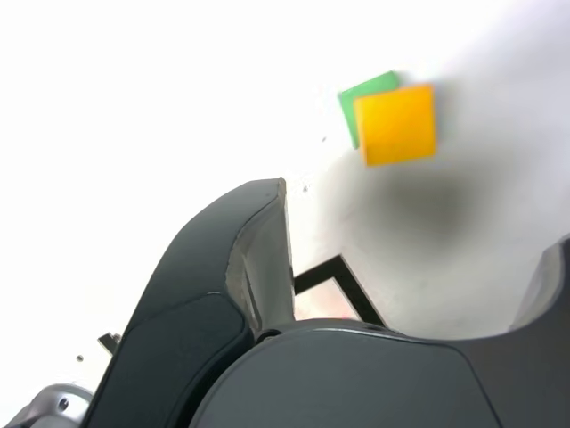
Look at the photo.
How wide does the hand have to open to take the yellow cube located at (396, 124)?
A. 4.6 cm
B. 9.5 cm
A.
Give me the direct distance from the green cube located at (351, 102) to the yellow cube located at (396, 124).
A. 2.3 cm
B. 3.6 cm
B.
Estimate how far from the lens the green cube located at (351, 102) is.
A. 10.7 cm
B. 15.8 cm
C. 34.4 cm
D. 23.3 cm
D.
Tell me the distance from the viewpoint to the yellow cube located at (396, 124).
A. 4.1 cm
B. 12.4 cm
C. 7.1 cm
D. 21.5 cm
D.
